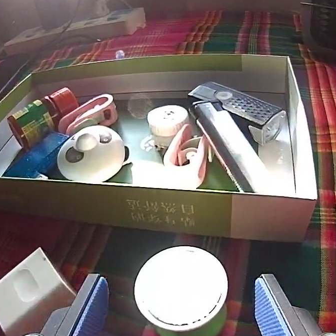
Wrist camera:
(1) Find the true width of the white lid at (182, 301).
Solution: Approx. 34 mm
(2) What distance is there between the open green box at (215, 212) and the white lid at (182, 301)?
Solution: Approx. 49 mm
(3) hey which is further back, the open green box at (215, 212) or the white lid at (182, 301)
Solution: The open green box
